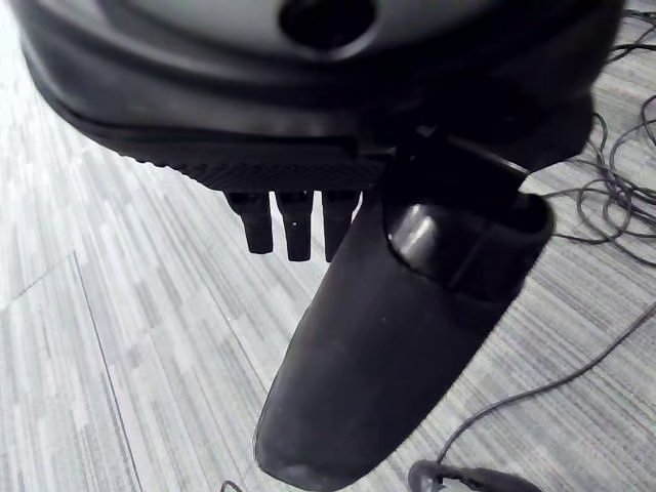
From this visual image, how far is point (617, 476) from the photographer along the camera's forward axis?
0.449m

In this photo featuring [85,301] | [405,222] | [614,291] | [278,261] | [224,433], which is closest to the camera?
[405,222]

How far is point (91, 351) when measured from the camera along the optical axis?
36.76 inches

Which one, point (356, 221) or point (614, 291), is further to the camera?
point (614, 291)

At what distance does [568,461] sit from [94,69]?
0.671m

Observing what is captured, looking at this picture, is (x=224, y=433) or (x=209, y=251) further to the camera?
(x=209, y=251)

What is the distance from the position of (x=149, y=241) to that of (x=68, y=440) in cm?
60.6

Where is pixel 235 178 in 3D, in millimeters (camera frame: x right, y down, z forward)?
(-27, -20, 79)

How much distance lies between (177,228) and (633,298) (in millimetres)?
1202

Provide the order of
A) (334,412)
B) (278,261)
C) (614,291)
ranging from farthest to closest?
(278,261)
(614,291)
(334,412)

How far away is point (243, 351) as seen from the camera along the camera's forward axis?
0.774 meters

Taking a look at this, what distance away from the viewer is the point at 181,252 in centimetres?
100.0

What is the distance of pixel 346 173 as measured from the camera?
0.071m

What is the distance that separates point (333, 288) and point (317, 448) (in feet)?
0.161

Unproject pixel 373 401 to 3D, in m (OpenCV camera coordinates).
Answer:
(0.007, 0.031, 0.068)

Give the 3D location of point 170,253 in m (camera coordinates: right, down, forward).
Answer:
(-0.559, -0.017, 1.013)

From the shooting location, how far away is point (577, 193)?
0.659 meters

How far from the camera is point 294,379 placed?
85 mm

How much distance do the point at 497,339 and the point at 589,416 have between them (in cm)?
17.0

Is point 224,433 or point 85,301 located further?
point 85,301

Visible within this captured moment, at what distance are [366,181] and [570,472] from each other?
0.627 m

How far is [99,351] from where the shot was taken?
92.6 centimetres

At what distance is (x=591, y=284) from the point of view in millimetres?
574
